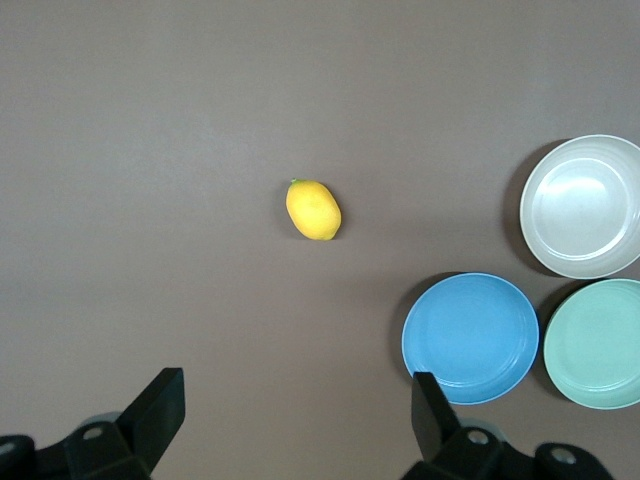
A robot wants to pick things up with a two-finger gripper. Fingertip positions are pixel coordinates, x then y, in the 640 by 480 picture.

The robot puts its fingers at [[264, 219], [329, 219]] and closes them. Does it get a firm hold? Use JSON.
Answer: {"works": false, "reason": "finger_hits_object"}

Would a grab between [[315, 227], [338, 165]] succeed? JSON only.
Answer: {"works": false, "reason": "finger_hits_object"}

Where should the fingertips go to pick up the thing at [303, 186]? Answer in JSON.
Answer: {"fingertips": [[282, 197], [344, 222]]}

